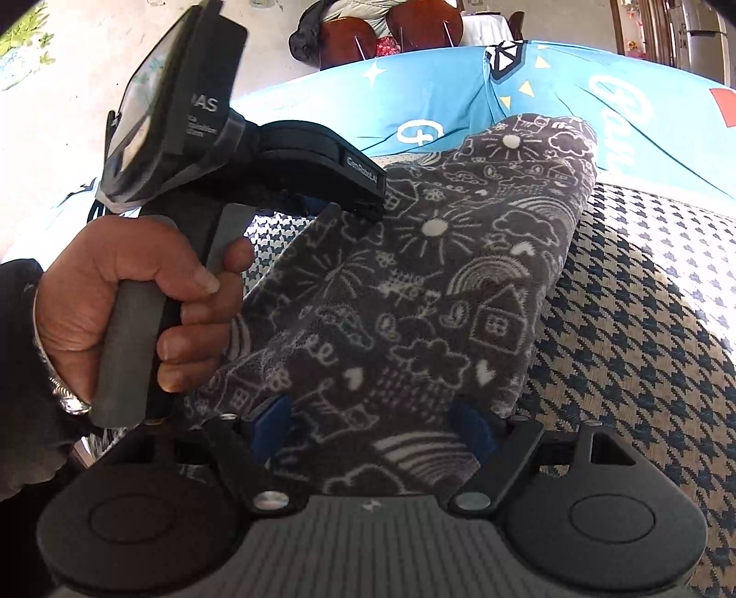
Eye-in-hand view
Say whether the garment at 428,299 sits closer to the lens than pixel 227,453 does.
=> No
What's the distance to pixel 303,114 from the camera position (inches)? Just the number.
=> 20.8
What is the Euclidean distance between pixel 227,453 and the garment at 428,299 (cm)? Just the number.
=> 14.0
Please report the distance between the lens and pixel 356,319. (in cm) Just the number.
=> 19.0
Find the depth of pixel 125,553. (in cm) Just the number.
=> 3.4
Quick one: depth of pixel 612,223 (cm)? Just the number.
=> 26.2
